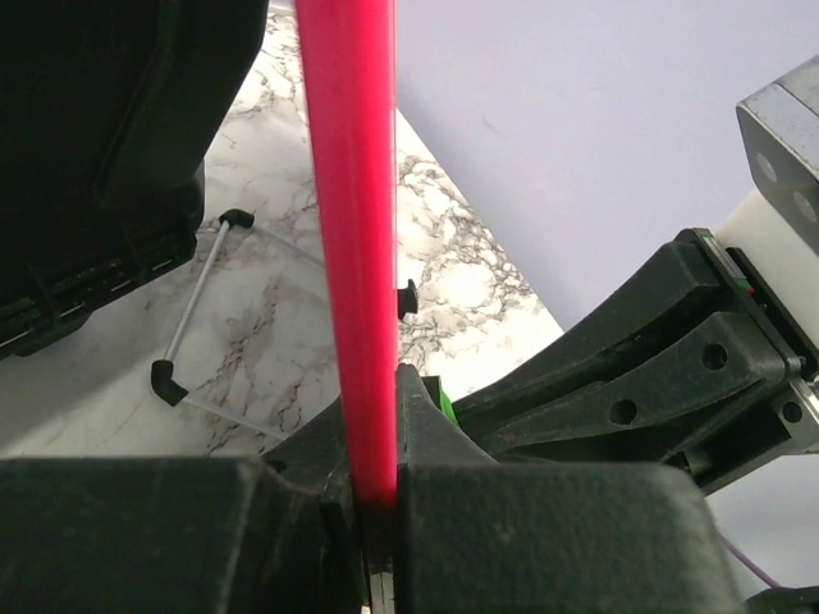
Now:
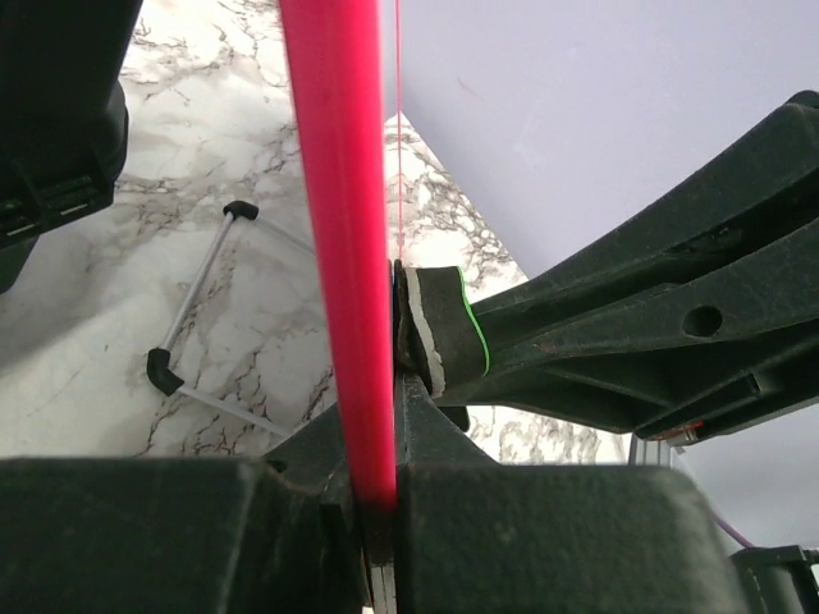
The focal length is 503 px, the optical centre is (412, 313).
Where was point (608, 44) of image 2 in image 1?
[629, 88]
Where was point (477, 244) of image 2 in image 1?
[500, 278]
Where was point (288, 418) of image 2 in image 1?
hidden
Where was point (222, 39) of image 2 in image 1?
[263, 83]
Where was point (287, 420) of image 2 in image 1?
hidden
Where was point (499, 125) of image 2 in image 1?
[522, 162]
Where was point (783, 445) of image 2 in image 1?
[806, 482]
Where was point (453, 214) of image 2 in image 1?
[477, 247]
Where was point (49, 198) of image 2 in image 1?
[144, 257]
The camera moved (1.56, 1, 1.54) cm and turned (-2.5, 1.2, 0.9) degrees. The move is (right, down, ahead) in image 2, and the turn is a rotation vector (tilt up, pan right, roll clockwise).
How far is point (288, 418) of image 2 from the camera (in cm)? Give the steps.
In image 1: hidden, so can't triangulate
Depth by eye ≈ 30.4 cm
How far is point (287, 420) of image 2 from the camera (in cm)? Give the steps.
In image 1: hidden, so can't triangulate
Depth by eye ≈ 30.4 cm
